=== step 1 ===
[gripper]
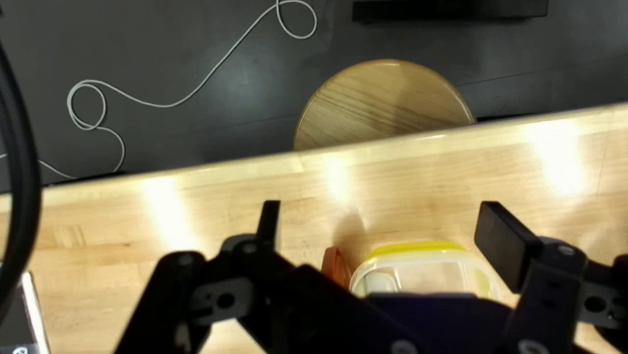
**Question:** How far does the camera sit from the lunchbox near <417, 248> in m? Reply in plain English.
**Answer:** 0.336 meters or so.

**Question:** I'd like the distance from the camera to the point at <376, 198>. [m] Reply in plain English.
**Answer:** It's 0.341 meters away.

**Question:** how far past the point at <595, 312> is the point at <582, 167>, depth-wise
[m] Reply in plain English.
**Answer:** The point at <582, 167> is farther by 0.187 meters.

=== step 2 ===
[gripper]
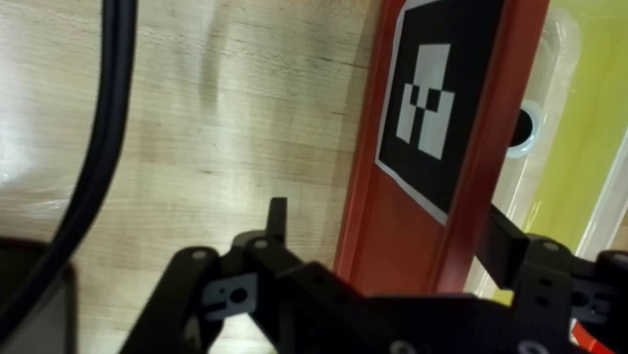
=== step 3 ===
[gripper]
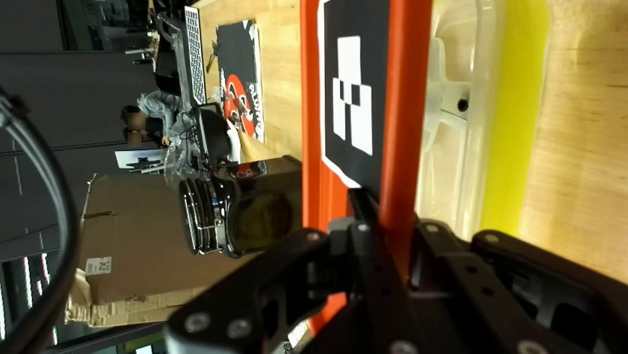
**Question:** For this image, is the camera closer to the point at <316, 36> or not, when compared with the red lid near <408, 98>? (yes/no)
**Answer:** No.

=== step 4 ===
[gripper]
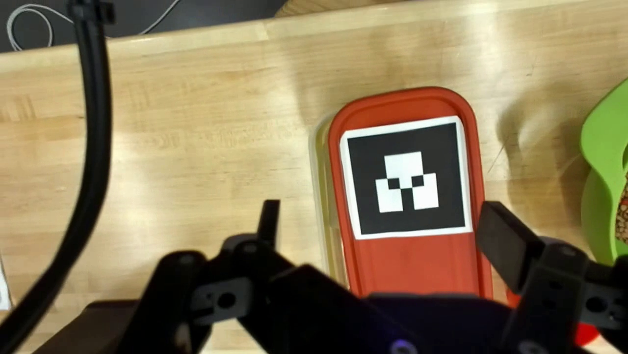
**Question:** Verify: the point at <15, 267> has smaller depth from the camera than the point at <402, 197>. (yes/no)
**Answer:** No.

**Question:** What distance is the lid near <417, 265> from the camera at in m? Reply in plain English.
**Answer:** Around 0.313 meters.

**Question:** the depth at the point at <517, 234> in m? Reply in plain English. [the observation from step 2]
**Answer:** The camera is 0.128 meters from the point at <517, 234>.

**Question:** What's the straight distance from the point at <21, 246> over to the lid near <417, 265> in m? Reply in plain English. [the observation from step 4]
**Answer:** approx 0.454 meters

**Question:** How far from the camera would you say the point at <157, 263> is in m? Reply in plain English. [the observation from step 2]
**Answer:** About 0.247 meters.

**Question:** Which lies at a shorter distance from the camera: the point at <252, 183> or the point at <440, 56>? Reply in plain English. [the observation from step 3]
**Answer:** The point at <440, 56> is closer to the camera.

